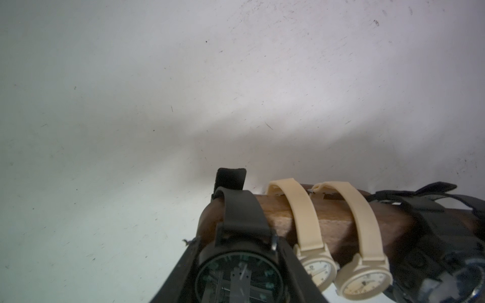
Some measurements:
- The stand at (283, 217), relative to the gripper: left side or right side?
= right
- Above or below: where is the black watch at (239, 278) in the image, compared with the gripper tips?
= below
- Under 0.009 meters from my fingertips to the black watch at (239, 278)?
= no
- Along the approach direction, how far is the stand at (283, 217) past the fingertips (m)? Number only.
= 0.010
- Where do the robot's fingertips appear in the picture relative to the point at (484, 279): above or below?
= above
